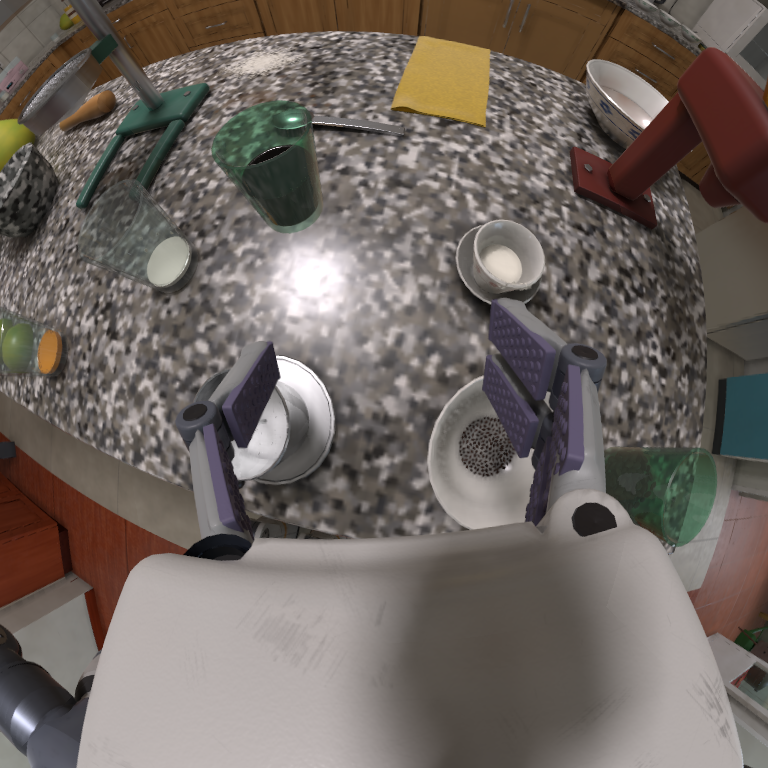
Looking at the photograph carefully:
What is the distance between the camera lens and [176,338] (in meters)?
0.26

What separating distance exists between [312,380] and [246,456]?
8.0 cm

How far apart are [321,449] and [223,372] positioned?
0.10 meters

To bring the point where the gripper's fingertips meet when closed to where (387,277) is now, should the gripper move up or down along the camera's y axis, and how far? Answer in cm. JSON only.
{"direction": "up", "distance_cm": 8.2}

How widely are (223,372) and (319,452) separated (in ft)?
0.33

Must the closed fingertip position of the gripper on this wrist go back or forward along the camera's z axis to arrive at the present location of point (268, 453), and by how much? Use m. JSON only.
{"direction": "forward", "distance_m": 0.110}

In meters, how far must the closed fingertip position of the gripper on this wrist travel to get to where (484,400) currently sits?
0.14

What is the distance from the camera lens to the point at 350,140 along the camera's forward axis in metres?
0.28

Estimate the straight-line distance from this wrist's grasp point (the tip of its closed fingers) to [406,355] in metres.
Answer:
0.14

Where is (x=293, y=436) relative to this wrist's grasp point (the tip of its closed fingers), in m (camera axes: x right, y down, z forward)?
(-0.057, 0.041, 0.071)

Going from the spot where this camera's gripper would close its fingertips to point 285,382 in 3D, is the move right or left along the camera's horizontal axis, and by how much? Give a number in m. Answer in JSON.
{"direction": "left", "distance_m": 0.079}

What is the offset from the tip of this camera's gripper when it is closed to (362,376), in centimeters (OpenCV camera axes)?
(-1.7, 0.2, 13.2)

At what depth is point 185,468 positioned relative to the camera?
25.6 cm

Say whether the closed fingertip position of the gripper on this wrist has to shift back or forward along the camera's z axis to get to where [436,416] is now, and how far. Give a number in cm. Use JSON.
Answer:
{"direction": "forward", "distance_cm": 13.0}

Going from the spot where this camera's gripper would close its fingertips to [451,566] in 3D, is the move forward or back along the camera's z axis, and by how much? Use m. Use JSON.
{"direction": "back", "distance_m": 0.094}

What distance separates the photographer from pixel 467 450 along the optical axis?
25.5 cm

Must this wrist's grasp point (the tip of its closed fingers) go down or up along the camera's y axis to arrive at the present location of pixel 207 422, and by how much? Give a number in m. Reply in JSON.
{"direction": "down", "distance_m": 0.019}

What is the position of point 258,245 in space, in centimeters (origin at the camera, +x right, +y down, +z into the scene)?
(-11.6, -12.8, 27.0)

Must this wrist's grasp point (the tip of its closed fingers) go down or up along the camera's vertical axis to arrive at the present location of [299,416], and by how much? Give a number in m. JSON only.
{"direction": "down", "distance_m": 0.030}

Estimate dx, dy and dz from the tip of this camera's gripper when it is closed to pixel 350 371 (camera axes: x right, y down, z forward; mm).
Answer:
(-26, -2, 132)
